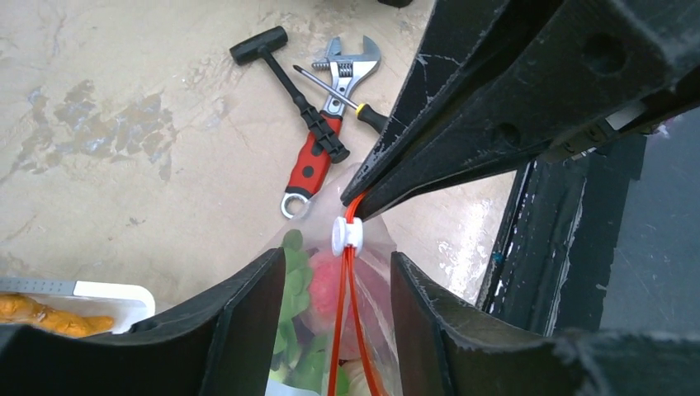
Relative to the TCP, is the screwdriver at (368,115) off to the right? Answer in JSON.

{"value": true}

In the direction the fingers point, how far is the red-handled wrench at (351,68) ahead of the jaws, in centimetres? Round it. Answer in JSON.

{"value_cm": 34}

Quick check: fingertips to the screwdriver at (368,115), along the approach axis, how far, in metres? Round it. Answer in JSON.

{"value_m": 0.27}

